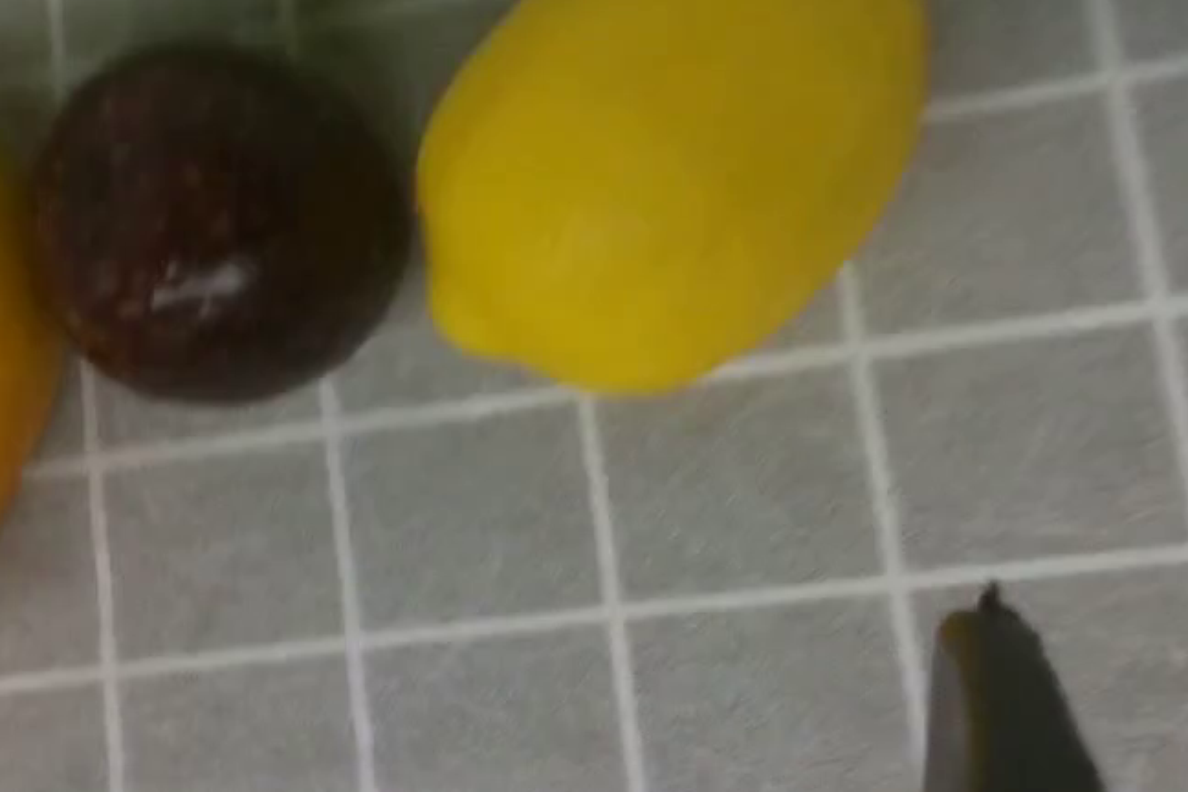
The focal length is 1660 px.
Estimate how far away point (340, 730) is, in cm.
29.5
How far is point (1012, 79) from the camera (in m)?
0.279
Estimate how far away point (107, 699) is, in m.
0.307
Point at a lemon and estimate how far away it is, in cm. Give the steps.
Position in the image: (671, 132)
Edges: (517, 6), (820, 288)
Size in pixels = sqrt((820 - 517)^2 + (288 - 6)^2) = 414 px
Actual size ≈ 6.2 cm
Depth = focal length * actual size / size in pixels = 1660 * 6.2 / 414 = 24.9 cm
